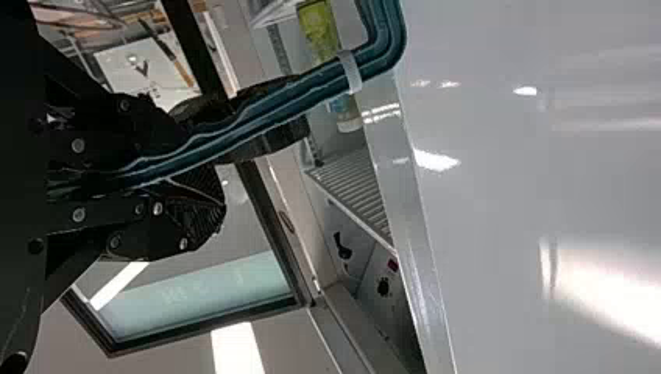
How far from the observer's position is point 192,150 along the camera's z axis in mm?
132

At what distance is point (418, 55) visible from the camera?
19.2 cm

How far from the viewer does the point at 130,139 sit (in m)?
0.123
